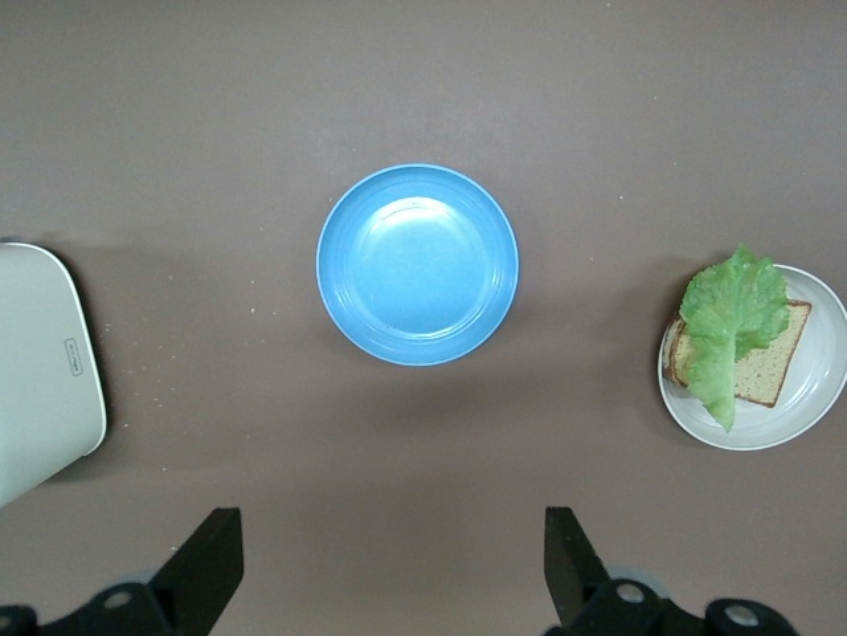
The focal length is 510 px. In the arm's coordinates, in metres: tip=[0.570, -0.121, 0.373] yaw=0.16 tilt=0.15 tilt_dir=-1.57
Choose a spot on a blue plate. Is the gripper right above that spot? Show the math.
Blue plate: pixel (416, 245)
Spot straight below the gripper: (425, 300)
Gap right in the picture ~ -0.008 m
Gap up in the picture ~ 0.056 m
Picture right, in the arm's axes = (cos(yaw), sin(yaw)) = (cos(0.16), sin(0.16)) = (0.987, 0.159)
Picture up, in the arm's axes = (-sin(yaw), cos(yaw)) = (-0.159, 0.987)
Move = gap right * picture right + gap up * picture up = -0.008 * (0.987, 0.159) + 0.056 * (-0.159, 0.987) = (-0.017, 0.054) m
Goal = tip + move = (0.570, -0.121) + (-0.017, 0.054) = (0.553, -0.067) m
Distance to move = sqrt((-0.017)**2 + 0.054**2) = 0.057 m
Lined up (within 0.02 m)? 0.057 >= 0.02, so no
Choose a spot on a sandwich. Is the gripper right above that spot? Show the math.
Sandwich: pixel (733, 334)
Spot straight below the gripper: (425, 300)
Gap right in the picture ~ 0.284 m
Gap up in the picture ~ -0.026 m
Picture right, in the arm's axes = (cos(yaw), sin(yaw)) = (cos(0.16), sin(0.16)) = (0.987, 0.159)
Picture up, in the arm's axes = (-sin(yaw), cos(yaw)) = (-0.159, 0.987)
Move = gap right * picture right + gap up * picture up = 0.284 * (0.987, 0.159) + (-0.026) * (-0.159, 0.987) = (0.284, 0.019) m
Goal = tip + move = (0.570, -0.121) + (0.284, 0.019) = (0.854, -0.102) m
Distance to move = sqrt(0.284**2 + 0.019**2) = 0.285 m
Lined up (within 0.02 m)? 0.285 >= 0.02, so no
